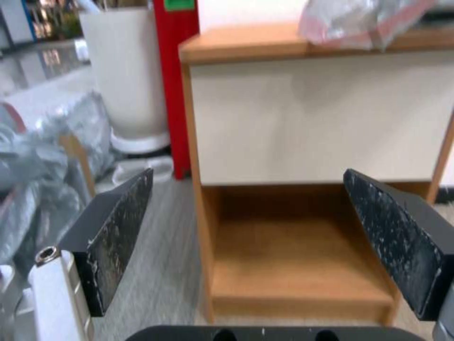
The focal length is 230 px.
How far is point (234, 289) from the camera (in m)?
0.491
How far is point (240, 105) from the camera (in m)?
0.329
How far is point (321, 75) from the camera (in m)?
0.304
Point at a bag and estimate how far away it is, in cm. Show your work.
Pixel: (359, 20)
Endpoints: (299, 25), (412, 25)
Apparent size = 412 - 299 = 113 px
Physical size ≈ 13.3 cm
Depth = focal length · physical size / apparent size = 230 · 13.3 / 113 = 27.1 cm
